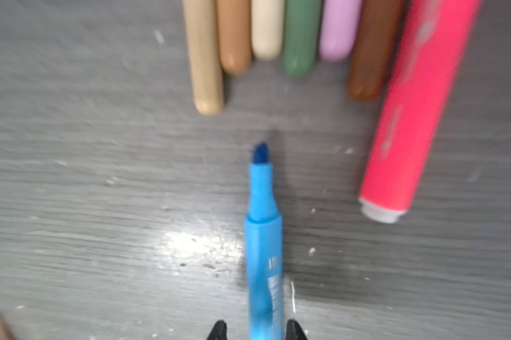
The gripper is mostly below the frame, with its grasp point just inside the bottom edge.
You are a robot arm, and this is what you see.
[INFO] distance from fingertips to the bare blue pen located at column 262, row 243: 0.037m
